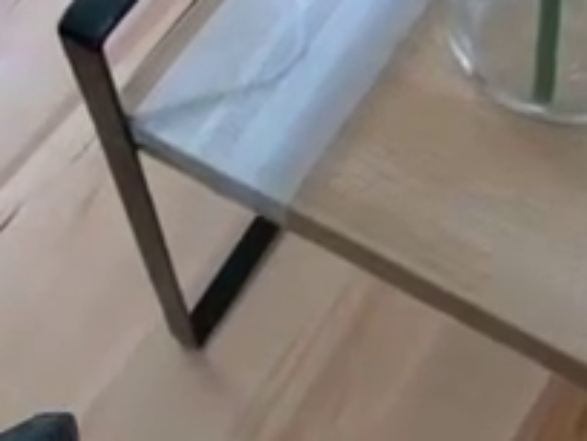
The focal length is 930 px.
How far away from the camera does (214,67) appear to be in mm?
228

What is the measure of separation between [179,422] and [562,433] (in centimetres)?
14.0

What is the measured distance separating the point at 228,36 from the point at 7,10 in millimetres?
231

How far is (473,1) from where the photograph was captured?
23.7 cm

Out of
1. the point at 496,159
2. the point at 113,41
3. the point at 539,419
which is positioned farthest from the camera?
the point at 539,419

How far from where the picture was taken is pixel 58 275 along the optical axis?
0.366 m

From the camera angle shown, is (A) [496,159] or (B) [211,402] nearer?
(A) [496,159]

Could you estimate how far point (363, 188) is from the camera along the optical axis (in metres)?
0.212

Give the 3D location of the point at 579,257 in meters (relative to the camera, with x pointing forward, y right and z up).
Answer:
(0.203, 0.063, -0.008)

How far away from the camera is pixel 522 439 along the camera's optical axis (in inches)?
13.05

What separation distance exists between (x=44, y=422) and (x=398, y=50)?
152 millimetres

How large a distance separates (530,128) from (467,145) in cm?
1.6

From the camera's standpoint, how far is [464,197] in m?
0.211

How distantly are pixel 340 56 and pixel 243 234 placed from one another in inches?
6.00

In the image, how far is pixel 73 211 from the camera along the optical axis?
0.379 metres

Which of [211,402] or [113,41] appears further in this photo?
[211,402]

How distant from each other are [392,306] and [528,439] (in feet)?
0.232

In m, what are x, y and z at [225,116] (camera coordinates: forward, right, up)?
(0.221, -0.016, 0.024)

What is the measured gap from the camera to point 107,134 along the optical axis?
0.229 metres

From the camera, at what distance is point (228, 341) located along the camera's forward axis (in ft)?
1.154

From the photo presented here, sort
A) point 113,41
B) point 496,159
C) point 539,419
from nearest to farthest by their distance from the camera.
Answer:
point 496,159
point 113,41
point 539,419

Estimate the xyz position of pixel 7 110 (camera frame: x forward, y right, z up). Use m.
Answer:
(0.402, -0.121, 0.045)
